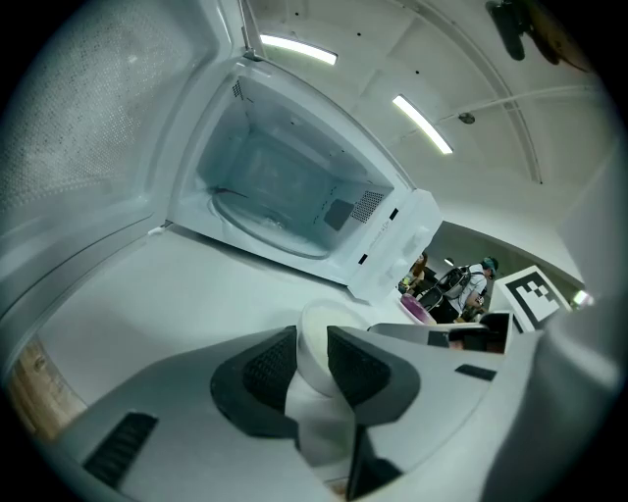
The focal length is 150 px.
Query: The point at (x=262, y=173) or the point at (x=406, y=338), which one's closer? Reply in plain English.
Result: The point at (x=406, y=338) is closer to the camera.
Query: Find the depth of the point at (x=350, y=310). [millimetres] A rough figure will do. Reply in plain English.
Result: Estimated at 149 mm.
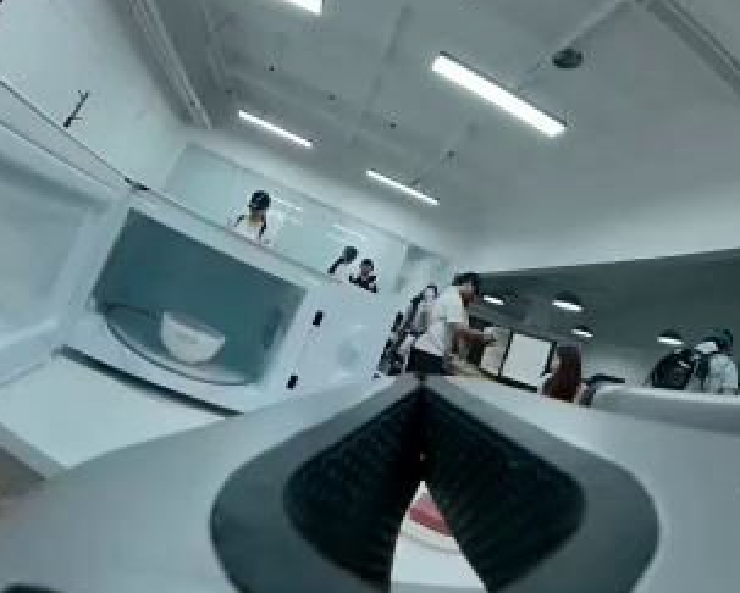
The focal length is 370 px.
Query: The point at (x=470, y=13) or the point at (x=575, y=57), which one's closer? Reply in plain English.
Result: The point at (x=575, y=57) is closer to the camera.
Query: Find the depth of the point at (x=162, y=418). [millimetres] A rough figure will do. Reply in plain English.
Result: Estimated at 456 mm.
